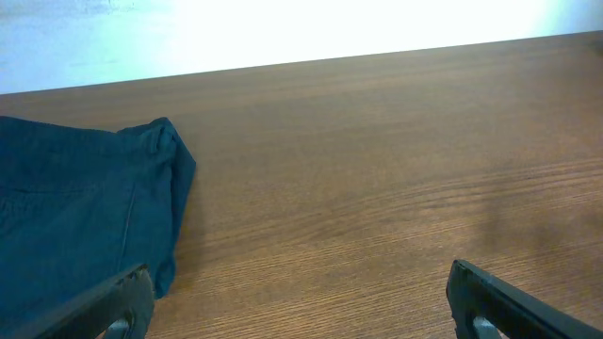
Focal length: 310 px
Q: Report fingertip-to-dark navy-blue cloth garment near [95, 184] range. Use centimetres. Just the number.
A: 27.7
